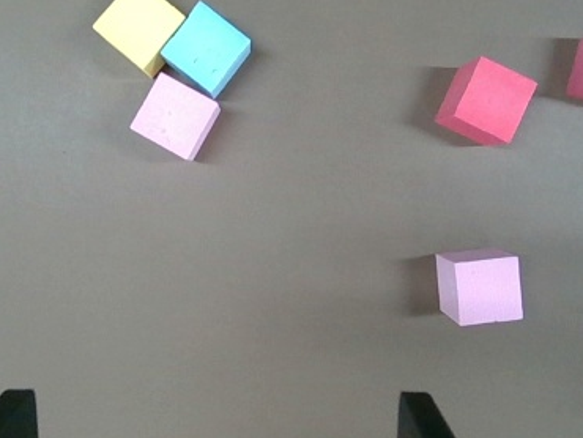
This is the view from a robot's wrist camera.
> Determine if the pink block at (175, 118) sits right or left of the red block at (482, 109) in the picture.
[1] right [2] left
[2] left
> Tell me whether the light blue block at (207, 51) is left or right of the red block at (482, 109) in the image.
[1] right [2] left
[2] left
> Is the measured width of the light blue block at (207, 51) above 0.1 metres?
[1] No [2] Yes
[1] No
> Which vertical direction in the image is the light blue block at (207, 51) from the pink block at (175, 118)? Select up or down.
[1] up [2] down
[1] up
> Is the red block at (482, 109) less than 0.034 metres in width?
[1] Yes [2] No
[2] No
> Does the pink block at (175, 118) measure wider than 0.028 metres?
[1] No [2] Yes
[2] Yes
